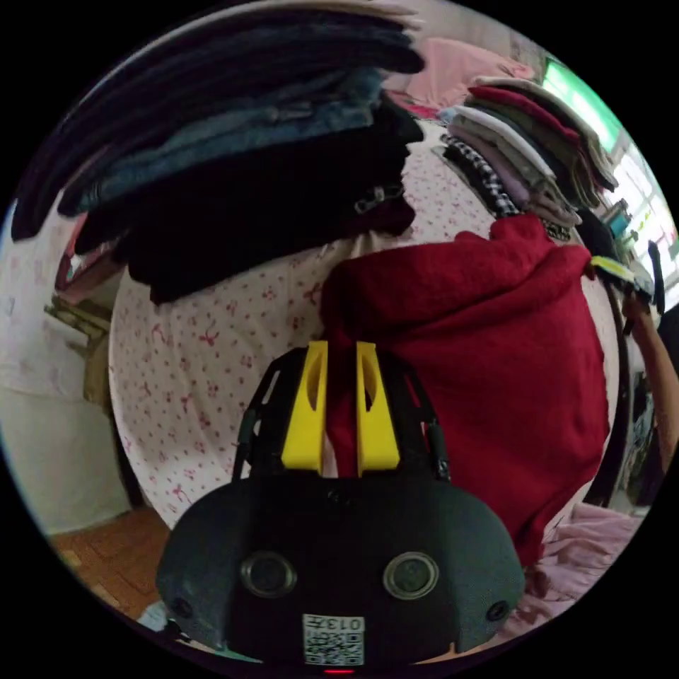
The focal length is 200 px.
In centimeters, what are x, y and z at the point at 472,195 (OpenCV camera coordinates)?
(23.8, -26.9, 25.2)

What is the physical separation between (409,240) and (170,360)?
1.048 ft

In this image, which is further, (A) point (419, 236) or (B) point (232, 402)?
(A) point (419, 236)

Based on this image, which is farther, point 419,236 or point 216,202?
point 419,236

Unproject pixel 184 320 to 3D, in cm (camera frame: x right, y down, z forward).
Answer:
(-18.4, -2.9, 18.9)

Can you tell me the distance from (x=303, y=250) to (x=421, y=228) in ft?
0.514

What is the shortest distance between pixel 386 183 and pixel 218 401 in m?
0.281

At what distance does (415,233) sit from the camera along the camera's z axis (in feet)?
0.726

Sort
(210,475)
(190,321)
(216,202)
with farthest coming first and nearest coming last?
(190,321), (210,475), (216,202)

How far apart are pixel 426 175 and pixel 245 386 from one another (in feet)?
1.396

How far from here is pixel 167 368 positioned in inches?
6.92

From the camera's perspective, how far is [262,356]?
0.183m

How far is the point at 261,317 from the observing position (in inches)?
7.54

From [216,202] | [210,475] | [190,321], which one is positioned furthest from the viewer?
[190,321]

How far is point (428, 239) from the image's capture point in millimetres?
220

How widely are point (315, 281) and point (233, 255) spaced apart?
3.59 inches

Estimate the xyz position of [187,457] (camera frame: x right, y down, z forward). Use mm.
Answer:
(-167, 123, 155)

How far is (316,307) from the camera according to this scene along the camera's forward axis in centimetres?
19.6

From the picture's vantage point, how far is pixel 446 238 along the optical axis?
0.222 metres

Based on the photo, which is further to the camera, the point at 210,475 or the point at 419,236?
the point at 419,236

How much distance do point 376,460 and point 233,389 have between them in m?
0.164

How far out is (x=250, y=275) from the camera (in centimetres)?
20.1

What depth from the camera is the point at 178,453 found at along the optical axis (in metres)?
0.155
